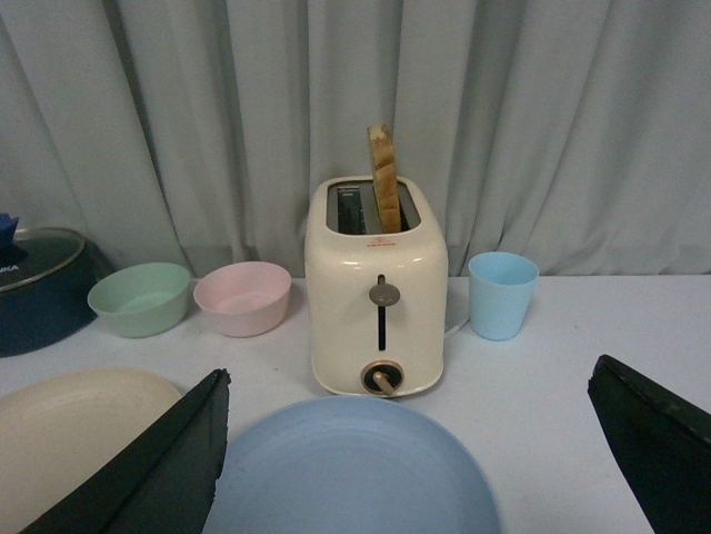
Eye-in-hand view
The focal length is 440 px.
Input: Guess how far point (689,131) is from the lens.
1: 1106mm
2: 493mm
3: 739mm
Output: 2: 493mm
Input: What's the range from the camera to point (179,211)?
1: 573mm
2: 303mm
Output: 1: 573mm
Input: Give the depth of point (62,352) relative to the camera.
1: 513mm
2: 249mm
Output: 1: 513mm
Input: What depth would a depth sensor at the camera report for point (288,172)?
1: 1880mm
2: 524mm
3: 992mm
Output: 2: 524mm
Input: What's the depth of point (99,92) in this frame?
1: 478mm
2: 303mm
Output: 1: 478mm
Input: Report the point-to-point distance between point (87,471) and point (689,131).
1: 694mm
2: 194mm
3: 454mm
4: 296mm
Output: 1: 694mm
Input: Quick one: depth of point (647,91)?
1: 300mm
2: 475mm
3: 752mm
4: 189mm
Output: 2: 475mm
